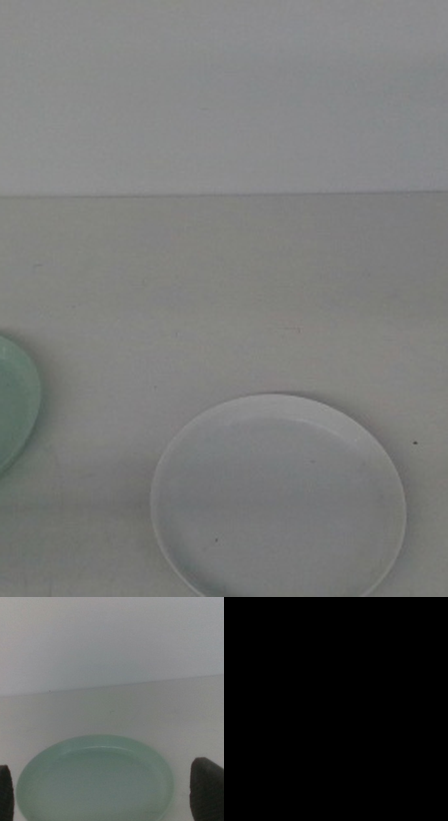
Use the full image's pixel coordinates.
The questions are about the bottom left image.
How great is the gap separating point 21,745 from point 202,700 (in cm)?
34.9

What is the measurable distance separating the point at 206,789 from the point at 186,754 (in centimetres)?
32.9

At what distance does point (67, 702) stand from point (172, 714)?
0.698 feet

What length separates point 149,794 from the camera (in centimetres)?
34.9

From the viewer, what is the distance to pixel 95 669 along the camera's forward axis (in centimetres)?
64.3

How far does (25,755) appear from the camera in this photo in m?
0.436

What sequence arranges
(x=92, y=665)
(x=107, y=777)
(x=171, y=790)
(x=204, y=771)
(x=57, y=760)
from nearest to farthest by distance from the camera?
(x=204, y=771)
(x=171, y=790)
(x=107, y=777)
(x=57, y=760)
(x=92, y=665)

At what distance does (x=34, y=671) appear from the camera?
62.6cm

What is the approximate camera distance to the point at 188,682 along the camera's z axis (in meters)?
0.665

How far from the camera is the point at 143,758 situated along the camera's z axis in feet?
1.331

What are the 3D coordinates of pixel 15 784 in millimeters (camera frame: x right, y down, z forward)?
(-114, 90, 344)

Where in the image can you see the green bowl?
[94, 779]

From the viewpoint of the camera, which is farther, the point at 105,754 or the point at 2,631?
the point at 2,631

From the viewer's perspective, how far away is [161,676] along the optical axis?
671 millimetres

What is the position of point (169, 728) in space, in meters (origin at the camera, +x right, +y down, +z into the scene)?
(0.095, 0.032, 0.490)

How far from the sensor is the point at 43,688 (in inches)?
25.44

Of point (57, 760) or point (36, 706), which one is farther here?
point (36, 706)

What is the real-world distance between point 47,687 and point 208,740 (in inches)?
14.19
